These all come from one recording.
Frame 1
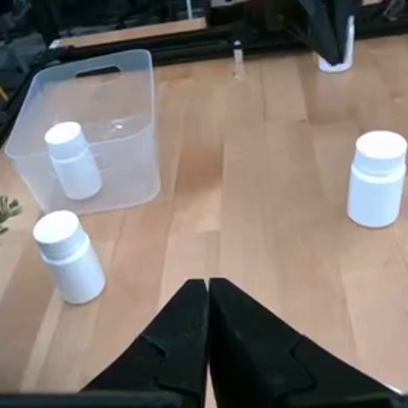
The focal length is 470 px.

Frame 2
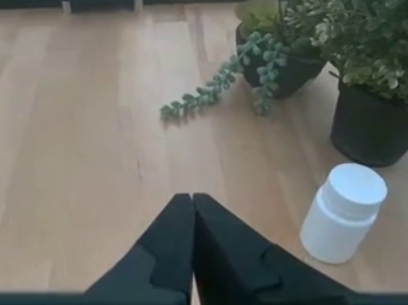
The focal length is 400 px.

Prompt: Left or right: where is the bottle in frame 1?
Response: left

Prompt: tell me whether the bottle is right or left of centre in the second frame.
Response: right

